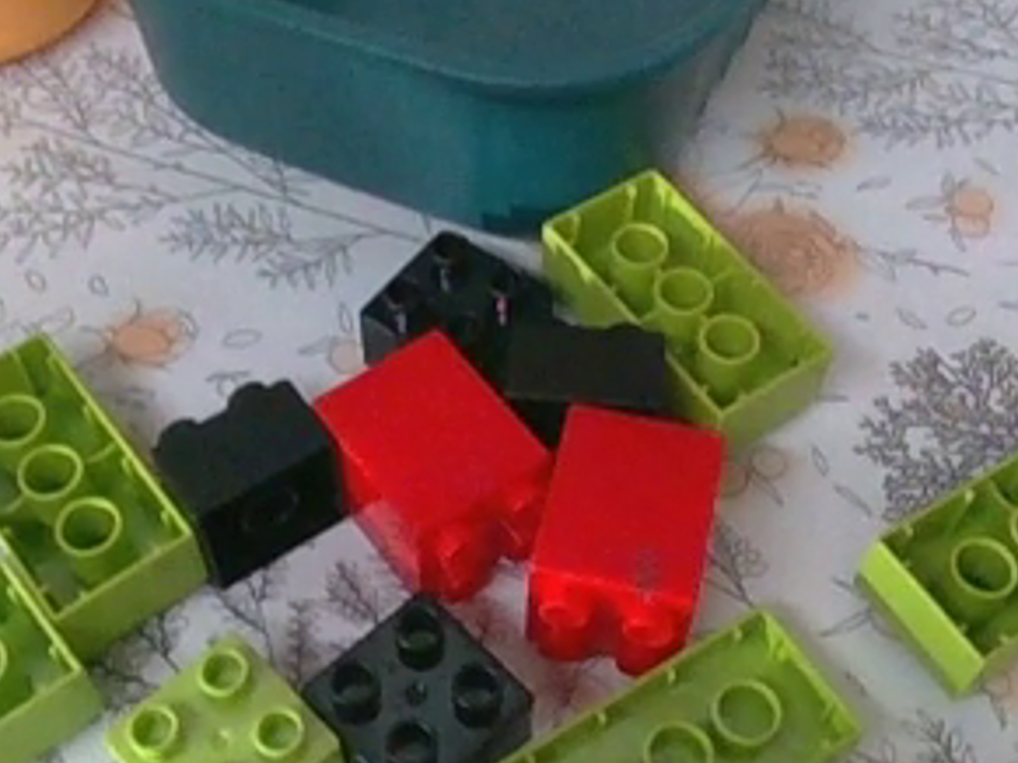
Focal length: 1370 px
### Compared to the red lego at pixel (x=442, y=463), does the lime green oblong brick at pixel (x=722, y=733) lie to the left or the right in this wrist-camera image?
Right

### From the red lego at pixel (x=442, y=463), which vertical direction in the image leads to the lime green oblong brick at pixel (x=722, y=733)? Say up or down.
Down

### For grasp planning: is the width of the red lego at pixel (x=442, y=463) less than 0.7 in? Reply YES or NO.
NO

